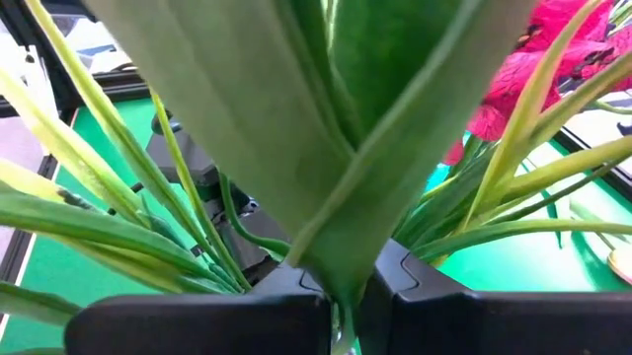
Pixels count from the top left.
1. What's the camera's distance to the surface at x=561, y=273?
Roughly 34.6 cm from the viewpoint.
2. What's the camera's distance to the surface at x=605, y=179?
Roughly 43.7 cm from the viewpoint.
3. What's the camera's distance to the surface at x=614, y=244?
Roughly 34.8 cm from the viewpoint.
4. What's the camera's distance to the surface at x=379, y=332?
Roughly 6.9 cm from the viewpoint.
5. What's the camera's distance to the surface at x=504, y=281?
Roughly 33.8 cm from the viewpoint.
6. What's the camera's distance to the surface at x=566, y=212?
Roughly 38.7 cm from the viewpoint.
